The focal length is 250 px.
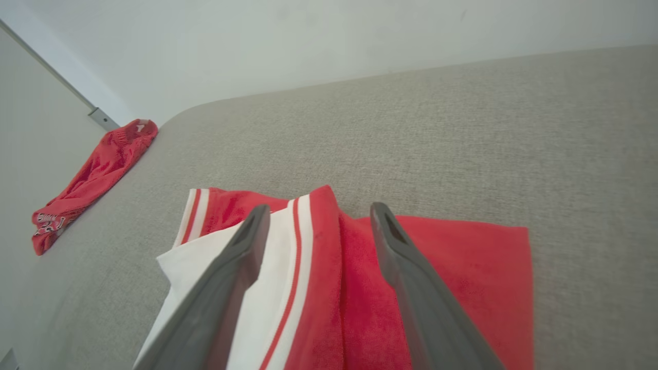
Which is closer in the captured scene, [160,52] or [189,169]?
[189,169]

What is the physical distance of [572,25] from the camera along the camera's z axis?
12.33 inches

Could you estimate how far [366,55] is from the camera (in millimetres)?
453

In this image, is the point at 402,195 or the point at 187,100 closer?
the point at 402,195

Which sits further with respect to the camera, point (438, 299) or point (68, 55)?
point (68, 55)

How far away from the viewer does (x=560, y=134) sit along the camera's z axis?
0.536 ft

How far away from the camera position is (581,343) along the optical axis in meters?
0.101

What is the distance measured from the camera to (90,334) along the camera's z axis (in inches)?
8.95

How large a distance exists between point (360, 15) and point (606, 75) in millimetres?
348

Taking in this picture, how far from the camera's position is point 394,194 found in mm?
181

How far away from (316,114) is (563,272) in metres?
0.258

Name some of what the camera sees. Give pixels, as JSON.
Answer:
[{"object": "red cloth", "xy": [462, 267]}]

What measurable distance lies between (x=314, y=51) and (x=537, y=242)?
49.6 cm

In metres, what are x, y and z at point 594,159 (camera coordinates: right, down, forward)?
(0.158, -0.027, 0.144)

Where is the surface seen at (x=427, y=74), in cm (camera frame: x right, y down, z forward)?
(11.1, -14.7, 28.3)

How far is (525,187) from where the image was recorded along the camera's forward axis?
0.149 meters

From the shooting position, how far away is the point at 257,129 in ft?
1.057

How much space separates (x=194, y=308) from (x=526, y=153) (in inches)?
7.93
